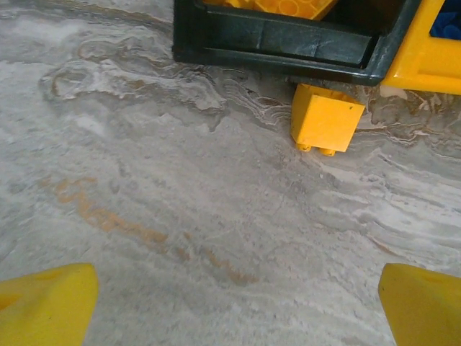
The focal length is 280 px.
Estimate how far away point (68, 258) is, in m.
0.140
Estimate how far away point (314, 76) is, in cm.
16.6
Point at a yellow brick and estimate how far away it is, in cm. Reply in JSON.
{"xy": [325, 118], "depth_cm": 15.6}
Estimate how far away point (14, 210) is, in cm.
14.1
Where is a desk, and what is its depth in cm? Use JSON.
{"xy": [180, 216], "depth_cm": 15.5}
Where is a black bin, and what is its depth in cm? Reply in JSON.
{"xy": [274, 43], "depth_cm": 14.8}
